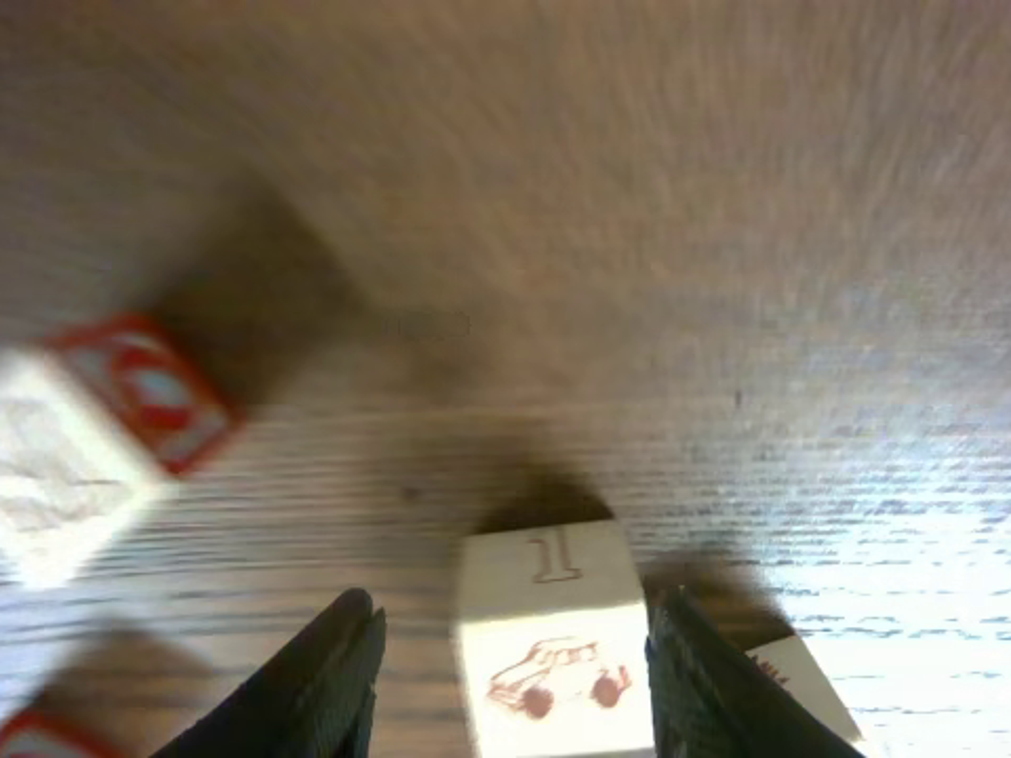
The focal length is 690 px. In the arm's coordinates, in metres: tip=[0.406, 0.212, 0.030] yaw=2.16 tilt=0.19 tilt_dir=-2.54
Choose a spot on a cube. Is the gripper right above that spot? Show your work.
Cube: at (60, 443)
Going straight down, the gripper lands at: (509, 584)
Gap right in the image ≈ -0.061 m
Gap up in the image ≈ 0.025 m
Image right, in the arm's axes = (cos(yaw), sin(yaw)) = (cos(2.16), sin(2.16)) = (-0.556, 0.831)
Image up, in the arm's axes = (-sin(yaw), cos(yaw)) = (-0.831, -0.556)
Move = gap right × image right + gap up × image up = -0.061 × (-0.556, 0.831) + 0.025 × (-0.831, -0.556) = (0.013, -0.065) m
Goal = tip + move = (0.406, 0.212) + (0.013, -0.065) = (0.419, 0.147) m
Length of the move = √(0.013² + (-0.065)²) = 0.066 m
Lined up (within 0.02 m)? 0.066 ≥ 0.02, so no
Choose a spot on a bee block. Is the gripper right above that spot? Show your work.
Bee block: at (550, 620)
Going straight down, the gripper lands at: (509, 584)
Gap right in the image ≈ 0.006 m
Gap up in the image ≈ -0.002 m
Image right, in the arm's axes = (cos(yaw), sin(yaw)) = (cos(2.16), sin(2.16)) = (-0.556, 0.831)
Image up, in the arm's axes = (-sin(yaw), cos(yaw)) = (-0.831, -0.556)
Move = gap right × image right + gap up × image up = 0.006 × (-0.556, 0.831) + (-0.002) × (-0.831, -0.556) = (-0.002, 0.006) m
Goal = tip + move = (0.406, 0.212) + (-0.002, 0.006) = (0.404, 0.218) m
Length of the move = √((-0.002)² + 0.006²) = 0.006 m
Lined up (within 0.02 m)? 0.006 < 0.02, so yes
